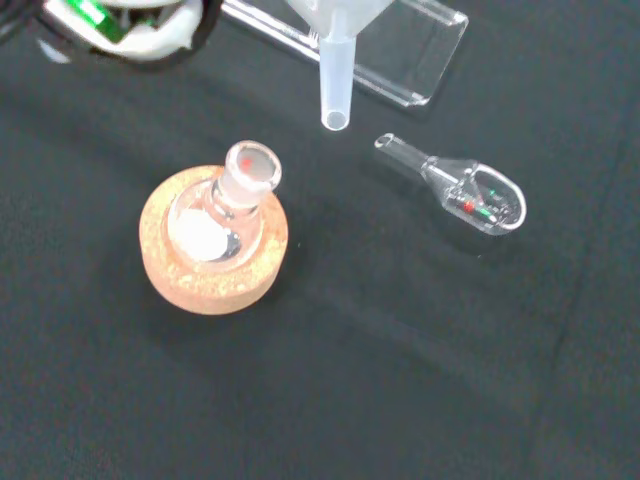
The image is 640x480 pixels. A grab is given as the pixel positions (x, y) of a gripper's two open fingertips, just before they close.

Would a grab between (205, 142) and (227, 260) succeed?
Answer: Yes

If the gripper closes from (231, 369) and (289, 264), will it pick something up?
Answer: No

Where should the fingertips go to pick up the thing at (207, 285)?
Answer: [[139, 155], [311, 213]]

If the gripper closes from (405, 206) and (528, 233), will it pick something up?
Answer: No

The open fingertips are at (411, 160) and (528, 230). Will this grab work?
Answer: Yes

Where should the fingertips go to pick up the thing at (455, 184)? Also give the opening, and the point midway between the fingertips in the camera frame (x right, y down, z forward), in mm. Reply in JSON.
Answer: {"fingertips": [[417, 155], [526, 231]], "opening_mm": 87, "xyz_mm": [98, -32, 405]}

